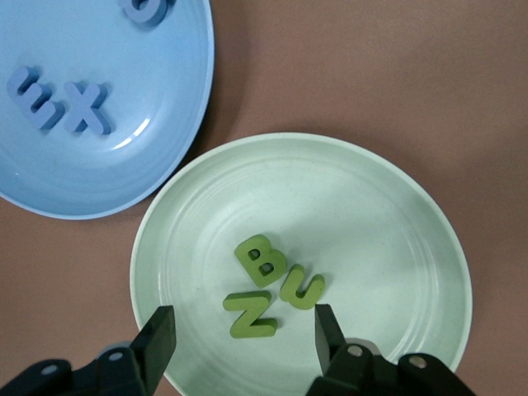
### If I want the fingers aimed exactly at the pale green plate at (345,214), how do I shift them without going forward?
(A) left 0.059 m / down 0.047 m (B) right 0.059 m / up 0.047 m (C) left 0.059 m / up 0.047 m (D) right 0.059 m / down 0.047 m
(B)

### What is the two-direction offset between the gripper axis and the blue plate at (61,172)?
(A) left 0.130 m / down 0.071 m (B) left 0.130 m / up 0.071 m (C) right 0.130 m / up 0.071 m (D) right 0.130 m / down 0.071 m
(B)

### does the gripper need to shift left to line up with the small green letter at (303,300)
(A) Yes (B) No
(B)

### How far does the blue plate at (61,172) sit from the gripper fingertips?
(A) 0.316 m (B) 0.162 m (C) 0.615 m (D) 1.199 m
(B)

